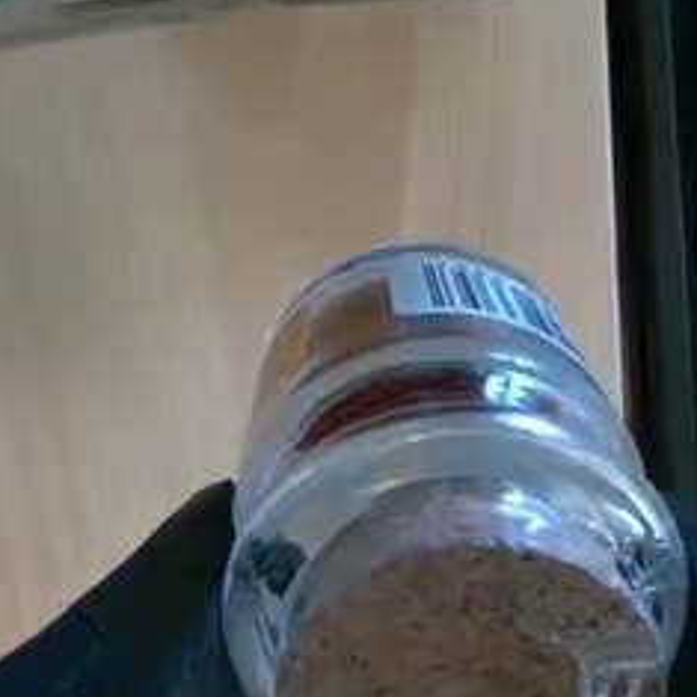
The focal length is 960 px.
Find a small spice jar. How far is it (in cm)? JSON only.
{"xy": [458, 579], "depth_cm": 7.2}
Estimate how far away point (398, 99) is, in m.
0.160
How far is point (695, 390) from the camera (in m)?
0.204
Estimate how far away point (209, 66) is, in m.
0.156
